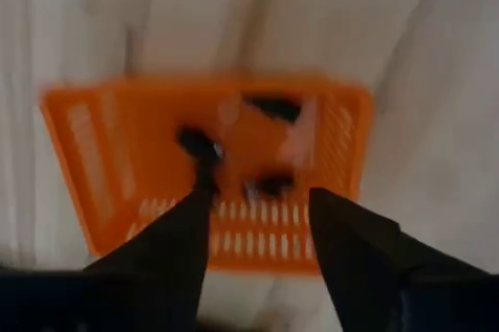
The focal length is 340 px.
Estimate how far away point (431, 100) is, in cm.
19.0
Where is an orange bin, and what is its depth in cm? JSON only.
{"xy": [113, 120], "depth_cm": 21.1}
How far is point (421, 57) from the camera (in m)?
0.18
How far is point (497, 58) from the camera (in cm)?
17.5
